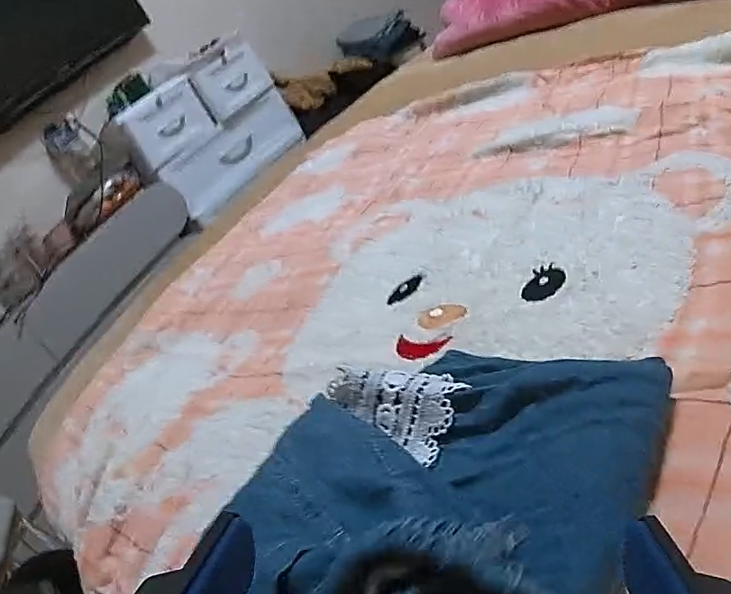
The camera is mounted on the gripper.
<question>Tell me if the point at (368,240) is beyond 1 m from the camera.
A. Yes
B. No</question>
<answer>B.</answer>
<question>How big is the depth gap between the point at (167,162) and the point at (479,163)?
A. 1.753 m
B. 0.407 m
C. 1.077 m
D. 0.662 m</question>
<answer>C.</answer>
<question>Could you estimate how much farther the point at (495,140) is from the camera than the point at (413,250)?
A. 0.097 m
B. 0.385 m
C. 0.193 m</question>
<answer>A.</answer>
<question>How far apart are the point at (413,250) and the point at (420,78) in real space, point to point?
A. 1.478 m
B. 0.775 m
C. 0.406 m</question>
<answer>B.</answer>
